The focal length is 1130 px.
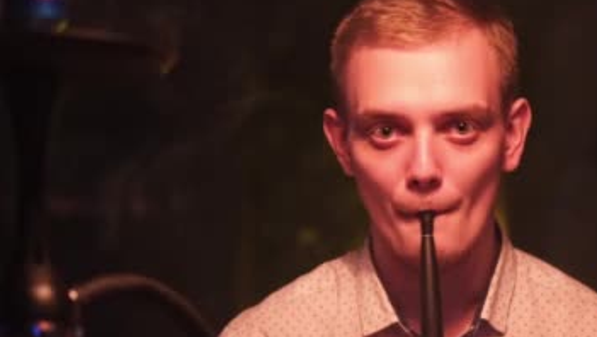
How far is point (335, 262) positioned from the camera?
1.93 m

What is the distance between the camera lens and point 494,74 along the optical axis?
1.75 m

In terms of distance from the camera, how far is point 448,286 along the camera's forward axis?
1795mm

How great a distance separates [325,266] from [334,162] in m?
0.74

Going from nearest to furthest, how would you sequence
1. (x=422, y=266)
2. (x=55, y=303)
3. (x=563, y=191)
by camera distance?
(x=55, y=303) → (x=422, y=266) → (x=563, y=191)

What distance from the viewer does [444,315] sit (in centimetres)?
180

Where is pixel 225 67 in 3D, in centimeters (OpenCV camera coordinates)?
(-17, -24, 273)

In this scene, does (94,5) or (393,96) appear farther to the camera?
(393,96)

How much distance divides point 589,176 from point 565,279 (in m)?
0.73

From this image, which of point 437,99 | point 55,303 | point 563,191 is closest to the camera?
point 55,303

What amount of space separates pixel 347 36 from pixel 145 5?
1035 mm

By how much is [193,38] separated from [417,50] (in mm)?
1110

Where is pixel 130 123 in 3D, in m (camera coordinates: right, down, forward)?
(-0.41, -0.11, 2.78)

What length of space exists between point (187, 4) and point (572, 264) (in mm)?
1094

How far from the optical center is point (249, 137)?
106 inches

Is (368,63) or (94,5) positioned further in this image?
(368,63)

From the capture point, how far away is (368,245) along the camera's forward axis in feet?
6.19

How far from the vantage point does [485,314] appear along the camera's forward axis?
178 cm

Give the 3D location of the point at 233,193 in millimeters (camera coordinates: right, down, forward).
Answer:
(-152, 58, 2690)

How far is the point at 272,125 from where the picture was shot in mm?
2683

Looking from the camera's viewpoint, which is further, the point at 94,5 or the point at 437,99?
the point at 437,99

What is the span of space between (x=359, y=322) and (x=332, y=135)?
1.01 ft

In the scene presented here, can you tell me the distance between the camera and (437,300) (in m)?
1.38
